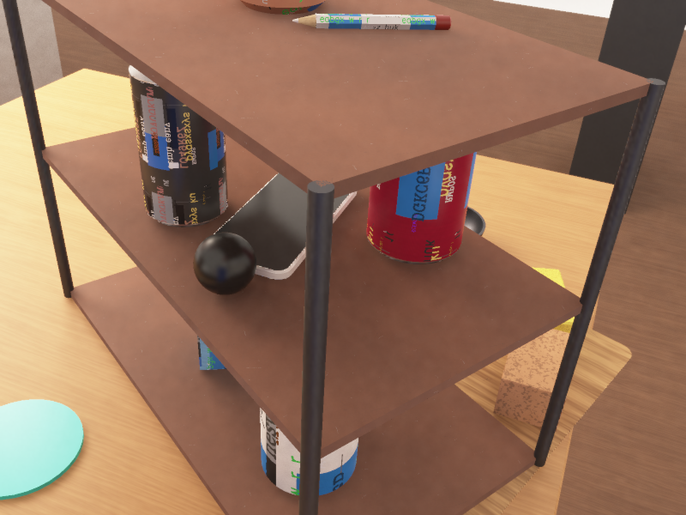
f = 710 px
* **depth to the pencil at 376,21:** 0.464 meters.
* **measured depth of the box at 531,378:** 0.620 meters.
* **the can at 177,157 → the box at 531,378 length:** 0.350 meters.
